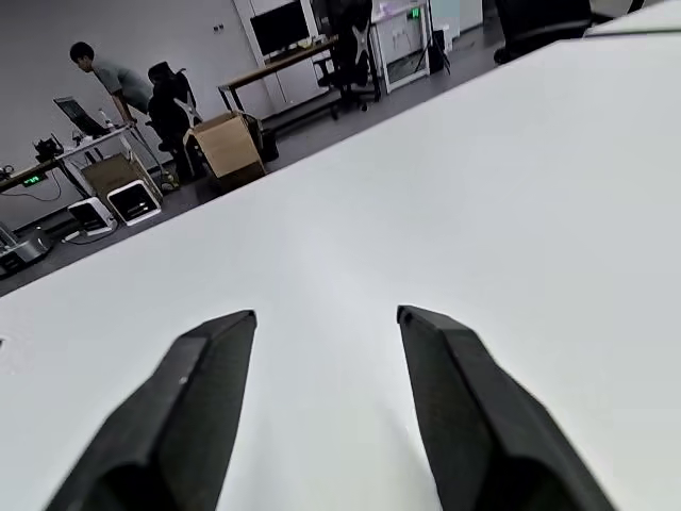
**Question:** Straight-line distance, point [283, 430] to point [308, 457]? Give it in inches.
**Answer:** 0.7 in

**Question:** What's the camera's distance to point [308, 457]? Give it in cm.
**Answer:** 13.1 cm

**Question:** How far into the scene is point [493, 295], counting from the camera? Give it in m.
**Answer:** 0.168 m

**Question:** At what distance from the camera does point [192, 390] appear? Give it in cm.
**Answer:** 6.2 cm

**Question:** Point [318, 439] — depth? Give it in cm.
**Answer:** 13.5 cm

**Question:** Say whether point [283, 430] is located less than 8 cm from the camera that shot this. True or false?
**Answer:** False

